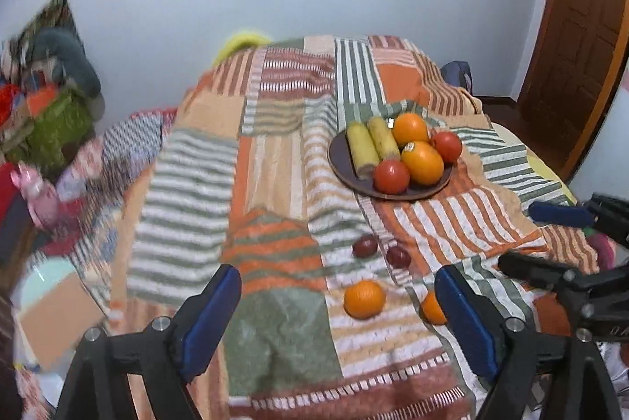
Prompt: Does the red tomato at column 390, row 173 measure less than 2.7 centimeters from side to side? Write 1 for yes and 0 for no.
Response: 0

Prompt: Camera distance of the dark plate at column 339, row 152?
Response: About 41.3 centimeters

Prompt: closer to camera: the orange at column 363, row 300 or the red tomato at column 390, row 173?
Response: The orange

